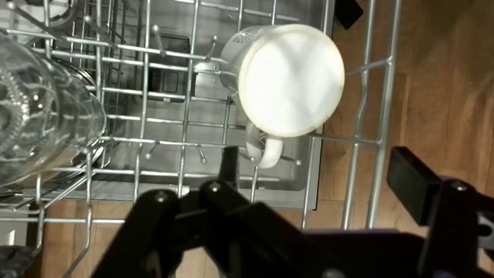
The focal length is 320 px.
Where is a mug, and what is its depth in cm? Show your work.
Location: (291, 81)
Edge pixels: (238, 105), (343, 65)
Size in pixels = sqrt((343 - 238)**2 + (105 - 65)**2) = 112 px
Actual size ~ 8.2 cm
Distance = focal length * actual size / size in pixels = 320 * 8.2 / 112 = 23.4 cm
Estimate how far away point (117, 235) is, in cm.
9.2
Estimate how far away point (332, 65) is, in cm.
22.7
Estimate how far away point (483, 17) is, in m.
1.078
